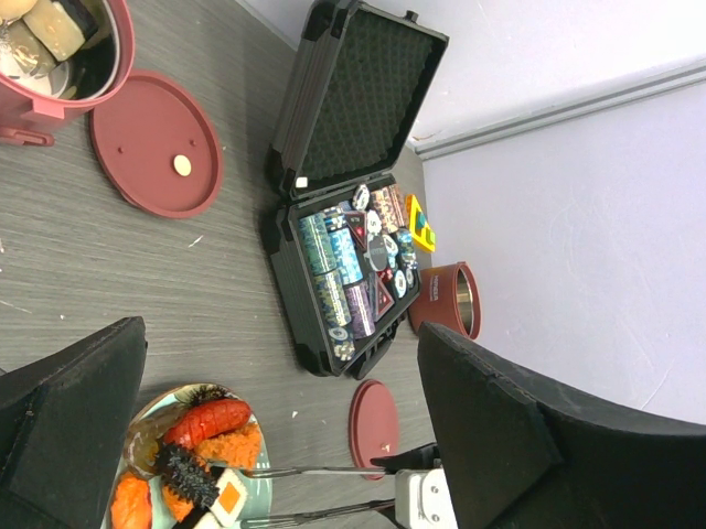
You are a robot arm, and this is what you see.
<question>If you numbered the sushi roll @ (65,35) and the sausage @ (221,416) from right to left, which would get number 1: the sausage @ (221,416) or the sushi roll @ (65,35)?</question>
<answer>the sausage</answer>
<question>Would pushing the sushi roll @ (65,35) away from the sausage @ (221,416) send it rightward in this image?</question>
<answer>no</answer>
